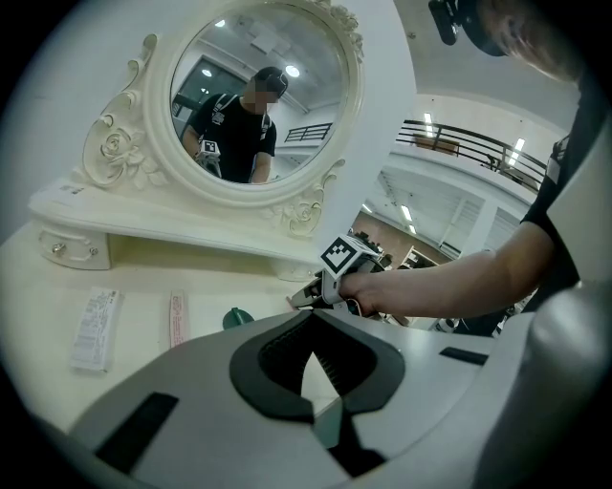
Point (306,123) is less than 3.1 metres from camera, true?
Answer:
No
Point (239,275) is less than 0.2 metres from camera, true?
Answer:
No
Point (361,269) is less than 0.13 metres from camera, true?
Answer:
No
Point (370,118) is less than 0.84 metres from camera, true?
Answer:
Yes
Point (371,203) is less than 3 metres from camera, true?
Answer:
No
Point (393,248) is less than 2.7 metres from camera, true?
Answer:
No
